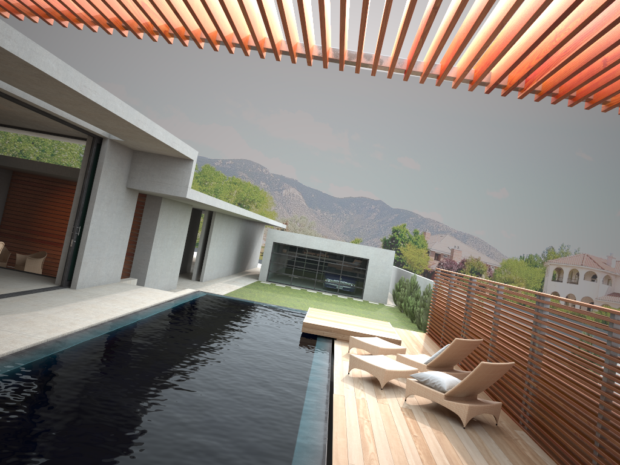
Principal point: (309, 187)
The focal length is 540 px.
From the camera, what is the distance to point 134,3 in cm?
334

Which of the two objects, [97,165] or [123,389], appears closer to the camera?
[123,389]

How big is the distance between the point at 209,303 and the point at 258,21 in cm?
1034

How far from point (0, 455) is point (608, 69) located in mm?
4697

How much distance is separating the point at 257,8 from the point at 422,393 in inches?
220

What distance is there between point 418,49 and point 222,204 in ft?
46.4

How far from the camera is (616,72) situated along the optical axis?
299 centimetres

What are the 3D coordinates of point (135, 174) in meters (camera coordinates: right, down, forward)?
(-4.21, -0.33, 12.89)

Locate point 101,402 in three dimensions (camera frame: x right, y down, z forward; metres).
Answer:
(-2.02, 2.08, 5.19)

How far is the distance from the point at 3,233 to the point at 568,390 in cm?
1581

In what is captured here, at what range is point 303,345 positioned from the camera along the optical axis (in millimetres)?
9703

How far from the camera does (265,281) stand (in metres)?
28.1

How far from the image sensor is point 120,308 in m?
10.1

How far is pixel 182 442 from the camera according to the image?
15.1 ft

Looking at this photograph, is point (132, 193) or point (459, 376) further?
point (132, 193)

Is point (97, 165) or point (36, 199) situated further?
point (36, 199)

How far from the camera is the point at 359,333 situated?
1072 cm

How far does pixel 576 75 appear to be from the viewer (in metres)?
3.26

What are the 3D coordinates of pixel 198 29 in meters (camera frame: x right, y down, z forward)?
(-0.75, -1.06, 3.60)

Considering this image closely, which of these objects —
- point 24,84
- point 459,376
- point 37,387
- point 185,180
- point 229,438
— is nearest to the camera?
point 229,438

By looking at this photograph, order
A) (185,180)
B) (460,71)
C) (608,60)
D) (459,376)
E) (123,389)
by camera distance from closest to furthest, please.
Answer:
1. (608,60)
2. (460,71)
3. (123,389)
4. (459,376)
5. (185,180)

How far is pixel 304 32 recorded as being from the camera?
313 centimetres

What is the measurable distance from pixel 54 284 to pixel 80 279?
0.50 meters
